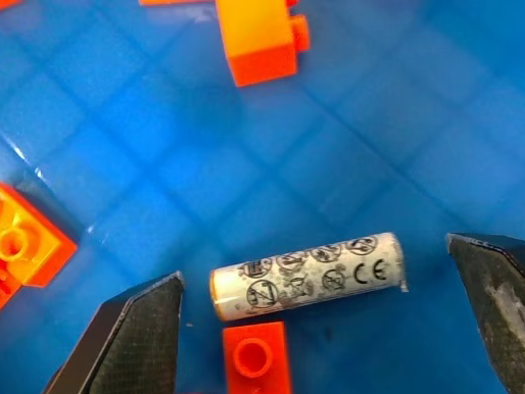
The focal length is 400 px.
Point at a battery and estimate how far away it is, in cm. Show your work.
Pixel: (308, 276)
Opposite edges: (210, 293), (402, 260)
Size in the image = sqrt((402 - 210)^2 + (293 - 260)^2) = 195 px
Physical size ≈ 4.9 cm
Depth = focal length * physical size / size in the image = 400 * 4.9 / 195 = 10.1 cm
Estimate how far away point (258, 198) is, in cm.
11.9
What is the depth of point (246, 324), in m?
0.111
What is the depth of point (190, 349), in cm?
11.2
